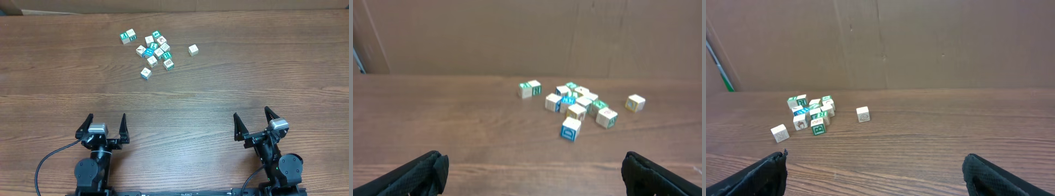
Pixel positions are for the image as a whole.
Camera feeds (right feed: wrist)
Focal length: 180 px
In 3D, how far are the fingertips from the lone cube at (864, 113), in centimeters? 37.1
